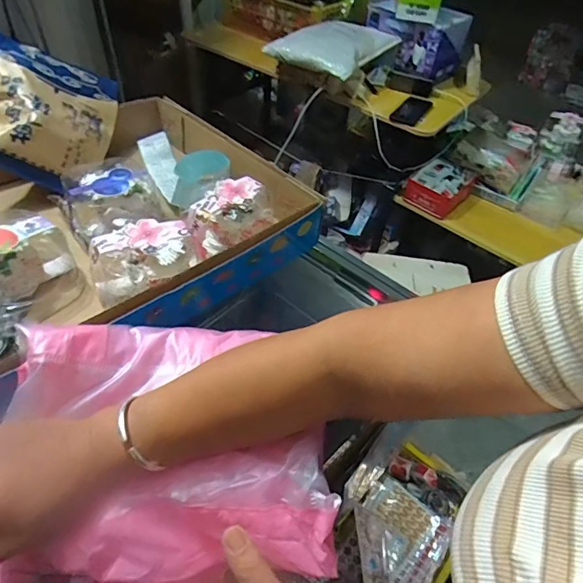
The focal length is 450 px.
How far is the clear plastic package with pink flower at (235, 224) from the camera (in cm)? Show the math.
Edge pixels: (189, 231), (266, 192)
Actual size ≈ 12.0 cm
Apparent size = √((266 - 189)² + (231 - 192)²) = 86 px
Depth = focal length · actual size / apparent size = 450 · 12.0 / 86 = 62.8 cm
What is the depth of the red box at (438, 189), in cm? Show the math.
Edge pixels: (413, 174), (465, 200)
Actual size ≈ 18.4 cm
Apparent size = √((465 - 413)² + (200 - 174)²) = 58 px
Depth = focal length · actual size / apparent size = 450 · 18.4 / 58 = 142.8 cm
